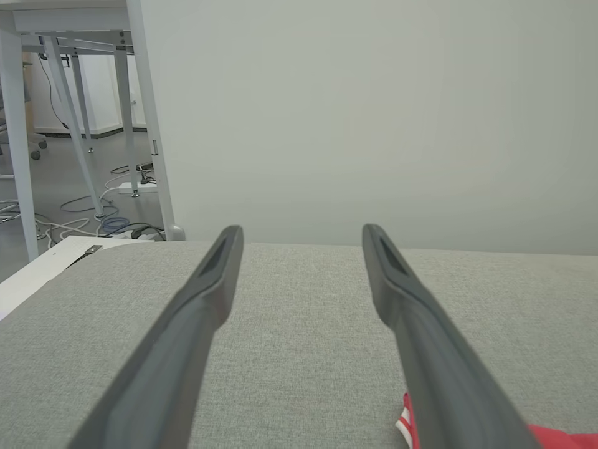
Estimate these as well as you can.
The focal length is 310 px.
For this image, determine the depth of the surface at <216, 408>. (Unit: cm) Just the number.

23.6

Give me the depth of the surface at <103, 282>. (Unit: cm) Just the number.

38.0

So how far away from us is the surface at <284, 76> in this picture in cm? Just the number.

56.6

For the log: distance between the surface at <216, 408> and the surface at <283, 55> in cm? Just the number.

55.5

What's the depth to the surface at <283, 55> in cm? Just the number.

54.9

